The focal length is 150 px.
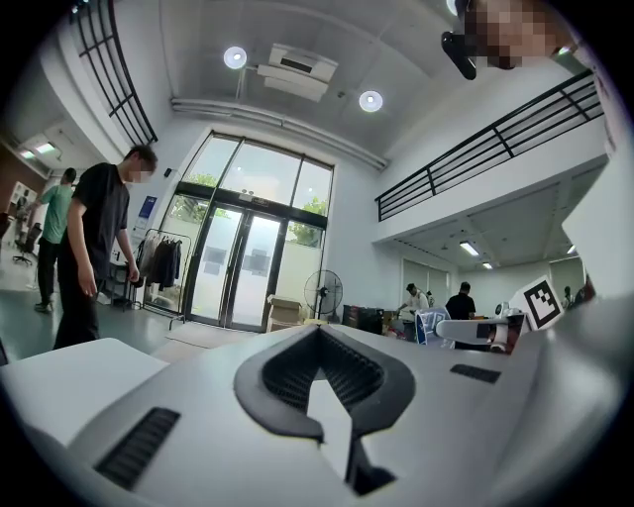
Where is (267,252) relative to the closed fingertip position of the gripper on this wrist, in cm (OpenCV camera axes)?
(-99.8, -7.8, 276.1)

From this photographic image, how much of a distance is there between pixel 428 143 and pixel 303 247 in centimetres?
364.7

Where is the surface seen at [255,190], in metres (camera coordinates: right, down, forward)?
(-1.359, -1.354, 2.957)

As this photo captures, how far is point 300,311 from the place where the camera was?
2.80 metres

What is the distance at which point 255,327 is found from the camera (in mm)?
2528

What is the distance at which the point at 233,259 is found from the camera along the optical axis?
2.60 metres

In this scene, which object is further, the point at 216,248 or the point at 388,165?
the point at 388,165

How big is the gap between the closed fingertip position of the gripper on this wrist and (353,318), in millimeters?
2470

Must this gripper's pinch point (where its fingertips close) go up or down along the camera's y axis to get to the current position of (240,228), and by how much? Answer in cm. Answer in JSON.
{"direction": "up", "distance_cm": 54.7}

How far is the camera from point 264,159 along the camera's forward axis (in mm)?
3154

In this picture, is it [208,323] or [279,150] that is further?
[279,150]

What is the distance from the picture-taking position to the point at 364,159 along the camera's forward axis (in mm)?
3593

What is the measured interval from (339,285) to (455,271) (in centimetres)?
564.4

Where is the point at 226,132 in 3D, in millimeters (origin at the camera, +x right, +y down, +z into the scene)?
(-2305, -3051, 2803)

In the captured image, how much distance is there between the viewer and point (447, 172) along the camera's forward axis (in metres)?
2.03

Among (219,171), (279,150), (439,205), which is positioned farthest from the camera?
(279,150)

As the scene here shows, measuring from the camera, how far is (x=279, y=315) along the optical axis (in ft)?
7.51

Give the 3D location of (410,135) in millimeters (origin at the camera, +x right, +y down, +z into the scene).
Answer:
(2333, -2991, 2843)

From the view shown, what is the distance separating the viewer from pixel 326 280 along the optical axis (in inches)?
114.56

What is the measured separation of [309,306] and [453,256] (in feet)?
16.86

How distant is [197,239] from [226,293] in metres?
1.16

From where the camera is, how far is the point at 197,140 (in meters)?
2.34

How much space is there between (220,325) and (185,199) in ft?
8.53

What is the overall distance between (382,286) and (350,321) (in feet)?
4.86

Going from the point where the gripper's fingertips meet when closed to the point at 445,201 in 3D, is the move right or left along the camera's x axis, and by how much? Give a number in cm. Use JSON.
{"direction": "right", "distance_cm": 209.3}

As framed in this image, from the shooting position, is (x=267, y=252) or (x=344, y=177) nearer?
(x=267, y=252)

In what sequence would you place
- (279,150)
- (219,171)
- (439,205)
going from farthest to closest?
(279,150) → (219,171) → (439,205)
